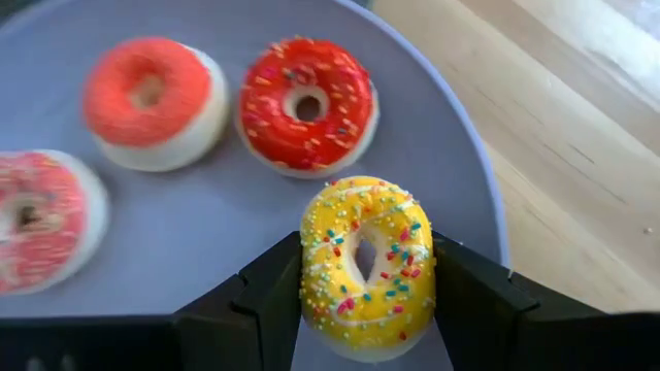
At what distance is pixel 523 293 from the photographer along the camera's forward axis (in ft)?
0.213

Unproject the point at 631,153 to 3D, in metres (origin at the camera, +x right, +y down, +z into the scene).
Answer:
(0.119, -0.014, 0.133)

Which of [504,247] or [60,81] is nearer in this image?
[504,247]

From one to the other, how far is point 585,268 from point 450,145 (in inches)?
2.75

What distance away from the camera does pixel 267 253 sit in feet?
0.285

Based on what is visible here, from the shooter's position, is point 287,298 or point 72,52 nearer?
point 287,298

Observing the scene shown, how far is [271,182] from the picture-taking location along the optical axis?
129 millimetres

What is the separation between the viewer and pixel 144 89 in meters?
0.117

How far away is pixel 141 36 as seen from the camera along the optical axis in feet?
0.430

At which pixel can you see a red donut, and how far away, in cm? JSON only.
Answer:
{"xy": [307, 105], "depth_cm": 12.0}

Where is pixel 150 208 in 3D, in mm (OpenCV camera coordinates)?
(-71, 9, 130)

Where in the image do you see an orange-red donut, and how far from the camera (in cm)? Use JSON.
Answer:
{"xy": [156, 101], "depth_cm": 11.7}

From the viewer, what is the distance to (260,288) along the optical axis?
6.8 cm

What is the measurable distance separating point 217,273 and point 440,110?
0.100 meters

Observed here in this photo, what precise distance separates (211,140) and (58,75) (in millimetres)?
69

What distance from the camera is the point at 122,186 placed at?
131mm

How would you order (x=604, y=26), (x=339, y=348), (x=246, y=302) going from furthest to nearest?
(x=604, y=26) > (x=339, y=348) > (x=246, y=302)

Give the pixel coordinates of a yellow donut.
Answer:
(367,265)

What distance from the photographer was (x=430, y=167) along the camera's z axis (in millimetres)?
120

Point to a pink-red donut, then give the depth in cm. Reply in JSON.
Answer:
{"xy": [38, 217], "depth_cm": 11.0}

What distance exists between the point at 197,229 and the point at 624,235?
0.163 m
